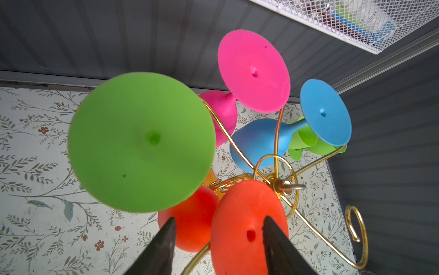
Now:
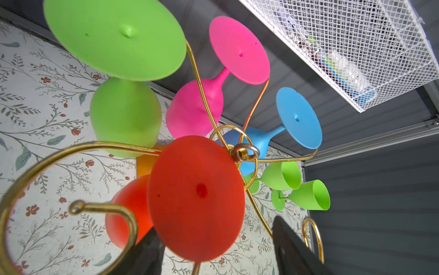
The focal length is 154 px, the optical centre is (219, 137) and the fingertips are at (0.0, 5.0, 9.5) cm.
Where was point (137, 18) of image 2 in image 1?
[153, 111]
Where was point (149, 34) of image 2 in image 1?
[171, 124]
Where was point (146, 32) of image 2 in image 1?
[168, 124]
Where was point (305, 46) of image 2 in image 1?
[314, 8]
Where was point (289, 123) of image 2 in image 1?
[314, 123]
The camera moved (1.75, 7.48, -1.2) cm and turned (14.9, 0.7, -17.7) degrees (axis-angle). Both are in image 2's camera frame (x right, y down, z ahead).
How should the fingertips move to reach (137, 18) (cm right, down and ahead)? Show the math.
Same point in image 1: (153, 111)
Lens distortion: small
With the camera's turn undone = (153, 111) rotated by (-14.9, -0.7, 17.7) degrees = (157, 132)
Disparity in y = 132 − 18 = 114 px
Pixels from centre = 132 − 137 = -5 px
Depth = (focal length × move down − pixels from centre × move ahead) / disparity = (154 × 7.48 − (-5) × (-1.2)) / 114 = (1151.92 − 6) / 114 = 1145.92 / 114 = 10.1 cm
Right of the camera ≈ -5.4 cm
Down from the camera ≈ -7.3 cm
Offset = (right, down, depth) − fingertips = (-5.4, -7.3, 10.1) − (0.0, 5.0, 9.5) = (-5.4, -12.3, 0.6) cm
Would closing now pinch that exact spot? no
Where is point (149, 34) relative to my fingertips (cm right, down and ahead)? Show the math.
Same point in image 1: (171, 124)
Lens distortion: small
With the camera's turn undone = (171, 124) rotated by (-14.9, -0.7, 17.7) degrees = (169, 149)
Disparity in y = 149 − 34 = 115 px
Pixels from centre = 149 − 137 = 12 px
Depth = (focal length × move down − pixels from centre × move ahead) / disparity = (154 × 7.48 − 12 × (-1.2)) / 115 = (1151.92 − (-14.4)) / 115 = 1166.32 / 115 = 10.1 cm
Right of the camera ≈ -4.6 cm
Down from the camera ≈ -6.3 cm
Offset = (right, down, depth) − fingertips = (-4.6, -6.3, 10.1) − (0.0, 5.0, 9.5) = (-4.6, -11.3, 0.6) cm
Would closing now pinch that exact spot? no
